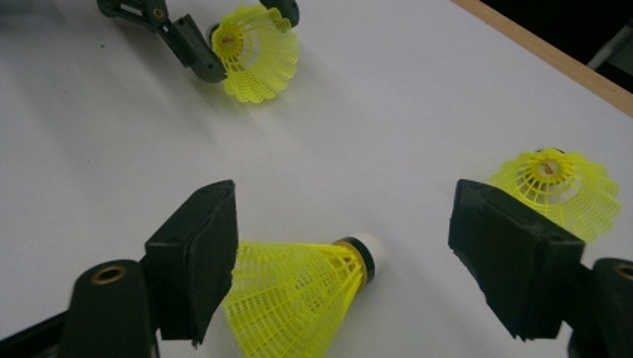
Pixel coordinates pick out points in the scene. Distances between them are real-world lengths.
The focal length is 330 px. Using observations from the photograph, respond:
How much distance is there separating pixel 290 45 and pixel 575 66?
0.384 m

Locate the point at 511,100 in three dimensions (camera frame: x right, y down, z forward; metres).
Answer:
(0.183, -0.073, 0.303)

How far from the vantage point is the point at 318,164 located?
8.72 inches

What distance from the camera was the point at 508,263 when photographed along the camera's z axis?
0.239 feet

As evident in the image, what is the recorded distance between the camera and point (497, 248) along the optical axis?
0.076m

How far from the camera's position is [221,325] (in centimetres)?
15.5

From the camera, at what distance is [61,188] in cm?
18.2

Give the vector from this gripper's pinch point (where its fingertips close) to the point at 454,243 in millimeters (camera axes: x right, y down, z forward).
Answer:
(31, 12, -18)

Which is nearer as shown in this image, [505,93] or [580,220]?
[580,220]

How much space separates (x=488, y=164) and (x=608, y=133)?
149mm

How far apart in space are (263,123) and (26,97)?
0.515 ft

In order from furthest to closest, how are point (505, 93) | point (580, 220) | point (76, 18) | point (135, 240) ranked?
1. point (505, 93)
2. point (76, 18)
3. point (580, 220)
4. point (135, 240)

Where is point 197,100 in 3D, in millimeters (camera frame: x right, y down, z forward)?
(-87, -57, 238)

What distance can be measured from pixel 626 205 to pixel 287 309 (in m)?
0.271

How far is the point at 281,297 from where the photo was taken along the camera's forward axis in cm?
15.6

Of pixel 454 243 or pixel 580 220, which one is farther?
pixel 580 220

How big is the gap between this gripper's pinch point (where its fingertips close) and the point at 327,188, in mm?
99

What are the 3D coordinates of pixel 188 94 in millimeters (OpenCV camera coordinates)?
(-94, -62, 240)

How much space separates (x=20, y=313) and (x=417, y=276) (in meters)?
0.195

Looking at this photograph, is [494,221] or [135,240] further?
[135,240]

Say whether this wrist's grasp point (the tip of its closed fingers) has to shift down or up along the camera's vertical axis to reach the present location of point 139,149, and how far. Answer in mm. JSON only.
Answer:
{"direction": "up", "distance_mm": 25}

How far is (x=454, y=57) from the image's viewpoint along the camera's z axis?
1.086 feet

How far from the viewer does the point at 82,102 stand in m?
0.221

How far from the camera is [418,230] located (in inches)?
8.03

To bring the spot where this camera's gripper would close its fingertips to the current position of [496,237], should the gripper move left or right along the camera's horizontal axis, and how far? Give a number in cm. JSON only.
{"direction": "right", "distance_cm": 3.4}

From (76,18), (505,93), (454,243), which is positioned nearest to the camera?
(454,243)
